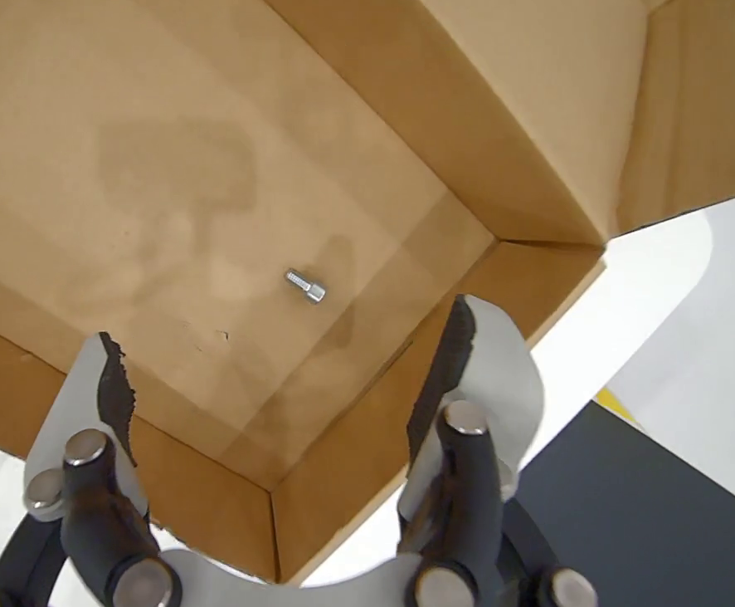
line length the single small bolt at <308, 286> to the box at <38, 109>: 5.7 inches
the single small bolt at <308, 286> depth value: 8.1 inches
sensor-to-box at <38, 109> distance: 6.1 inches
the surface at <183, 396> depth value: 8.1 inches
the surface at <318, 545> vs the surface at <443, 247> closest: The surface at <318, 545>
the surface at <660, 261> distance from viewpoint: 10.8 inches
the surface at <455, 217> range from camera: 8.8 inches
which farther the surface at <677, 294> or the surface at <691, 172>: The surface at <677, 294>
